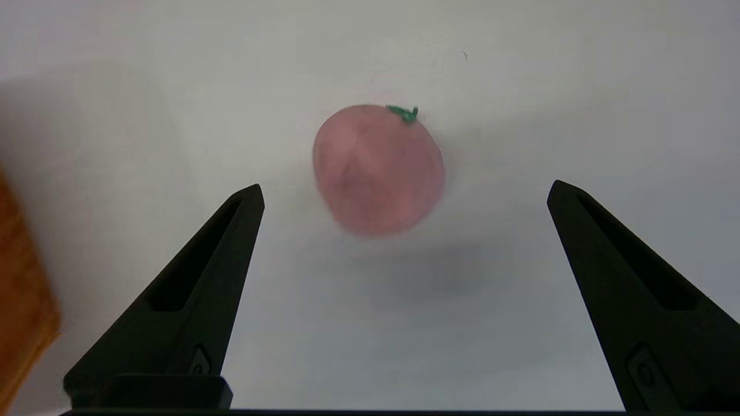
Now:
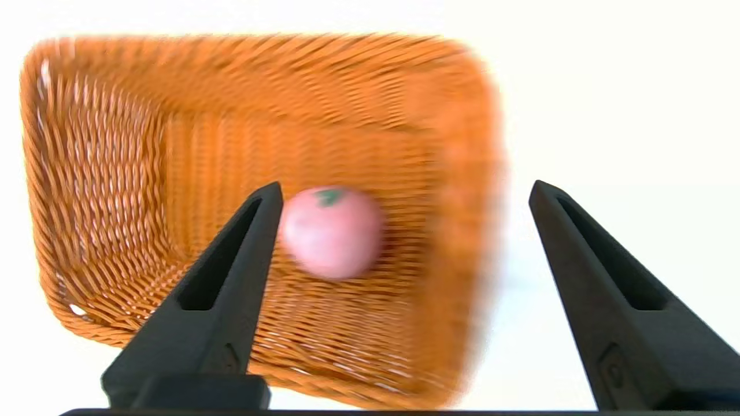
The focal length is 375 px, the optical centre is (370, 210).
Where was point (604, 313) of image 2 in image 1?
on the gripper
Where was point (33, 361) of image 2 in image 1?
out of view
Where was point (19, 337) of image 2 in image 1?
out of view
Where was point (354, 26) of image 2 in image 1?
out of view
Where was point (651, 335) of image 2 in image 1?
on the gripper
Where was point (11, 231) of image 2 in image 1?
out of view
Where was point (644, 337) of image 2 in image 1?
on the gripper
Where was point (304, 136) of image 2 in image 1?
out of view
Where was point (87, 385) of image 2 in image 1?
out of view
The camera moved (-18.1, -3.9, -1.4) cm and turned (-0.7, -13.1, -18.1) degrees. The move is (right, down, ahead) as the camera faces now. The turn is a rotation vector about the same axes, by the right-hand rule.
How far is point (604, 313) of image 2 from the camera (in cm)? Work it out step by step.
Match in image 1: it moves with the camera, so can't triangulate
Depth by eye ~ 8.6 cm
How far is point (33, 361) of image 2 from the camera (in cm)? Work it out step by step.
Match in image 1: out of view, so can't triangulate
Depth by eye ~ 41.5 cm
